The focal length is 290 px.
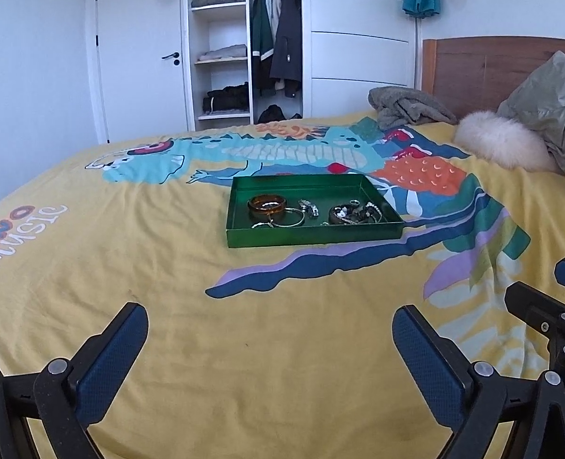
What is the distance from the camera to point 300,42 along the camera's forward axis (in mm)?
1479

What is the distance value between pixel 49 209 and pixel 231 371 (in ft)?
2.21

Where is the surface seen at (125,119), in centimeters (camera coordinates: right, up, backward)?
(-139.6, 98.2, -217.9)

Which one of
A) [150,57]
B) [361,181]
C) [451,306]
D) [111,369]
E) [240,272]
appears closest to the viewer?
[111,369]

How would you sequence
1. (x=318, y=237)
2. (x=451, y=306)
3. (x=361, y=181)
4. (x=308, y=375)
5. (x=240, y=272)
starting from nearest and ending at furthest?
(x=308, y=375), (x=451, y=306), (x=240, y=272), (x=318, y=237), (x=361, y=181)

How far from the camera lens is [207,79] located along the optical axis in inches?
74.65

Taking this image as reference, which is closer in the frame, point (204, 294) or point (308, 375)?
point (308, 375)

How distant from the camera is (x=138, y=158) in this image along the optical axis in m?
0.91

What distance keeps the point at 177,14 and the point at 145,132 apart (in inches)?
42.62

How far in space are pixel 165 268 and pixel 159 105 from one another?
7.286ft

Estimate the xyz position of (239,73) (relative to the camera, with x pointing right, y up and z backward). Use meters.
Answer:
(-0.326, 1.199, -1.982)

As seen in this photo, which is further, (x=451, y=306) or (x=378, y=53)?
(x=378, y=53)

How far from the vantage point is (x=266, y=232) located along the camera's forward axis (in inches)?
17.85

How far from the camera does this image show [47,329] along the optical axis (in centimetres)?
27.3

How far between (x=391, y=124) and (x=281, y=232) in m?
0.77

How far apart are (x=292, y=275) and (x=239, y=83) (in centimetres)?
204.7

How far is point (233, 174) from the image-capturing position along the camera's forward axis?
0.73 m

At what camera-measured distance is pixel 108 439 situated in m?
0.19

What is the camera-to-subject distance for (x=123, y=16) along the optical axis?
1682 mm

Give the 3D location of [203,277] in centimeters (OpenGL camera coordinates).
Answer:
(-11.3, -7.0, -40.5)

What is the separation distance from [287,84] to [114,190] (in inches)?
60.12

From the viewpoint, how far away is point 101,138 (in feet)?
7.36

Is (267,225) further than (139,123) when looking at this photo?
No
